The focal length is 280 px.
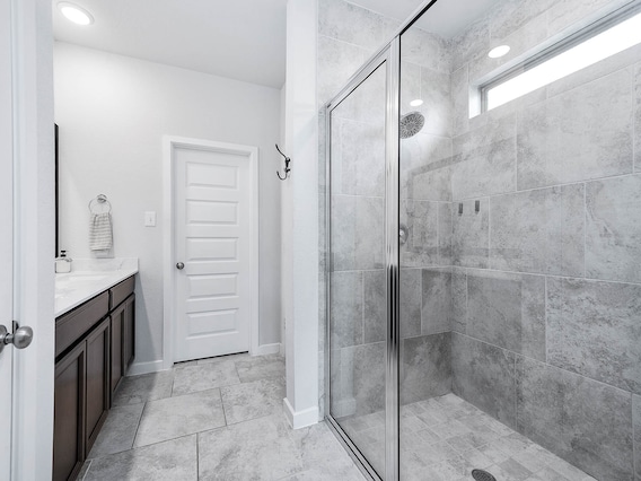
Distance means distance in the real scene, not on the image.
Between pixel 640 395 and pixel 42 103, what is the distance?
2353mm

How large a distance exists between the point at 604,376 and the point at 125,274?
2.82 meters

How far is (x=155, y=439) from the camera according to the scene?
1566 millimetres

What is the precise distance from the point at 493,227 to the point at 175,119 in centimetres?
265

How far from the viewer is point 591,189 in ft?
4.06

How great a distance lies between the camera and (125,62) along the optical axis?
7.72ft

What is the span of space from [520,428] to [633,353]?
594 millimetres

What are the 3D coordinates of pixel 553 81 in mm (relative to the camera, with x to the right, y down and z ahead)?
(1068, -728, 1329)

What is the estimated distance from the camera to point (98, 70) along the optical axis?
2.27m

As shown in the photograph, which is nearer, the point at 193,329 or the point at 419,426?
the point at 419,426

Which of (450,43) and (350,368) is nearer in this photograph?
(450,43)

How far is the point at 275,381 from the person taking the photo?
2284mm

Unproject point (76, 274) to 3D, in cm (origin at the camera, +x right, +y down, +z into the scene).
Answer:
(-192, 27, 213)

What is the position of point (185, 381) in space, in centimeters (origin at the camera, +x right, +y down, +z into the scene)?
(-111, 115, 226)

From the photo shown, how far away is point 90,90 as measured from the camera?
225 centimetres

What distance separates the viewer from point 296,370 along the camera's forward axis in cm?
173

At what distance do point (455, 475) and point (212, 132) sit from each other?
9.69 ft

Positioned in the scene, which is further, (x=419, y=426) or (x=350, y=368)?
(x=350, y=368)

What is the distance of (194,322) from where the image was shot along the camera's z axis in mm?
2659

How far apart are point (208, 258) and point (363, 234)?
1775 mm

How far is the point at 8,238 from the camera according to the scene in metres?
0.71

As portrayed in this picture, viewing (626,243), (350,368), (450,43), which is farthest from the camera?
(350,368)

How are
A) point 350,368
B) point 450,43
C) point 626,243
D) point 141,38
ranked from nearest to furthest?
point 626,243 < point 450,43 < point 350,368 < point 141,38
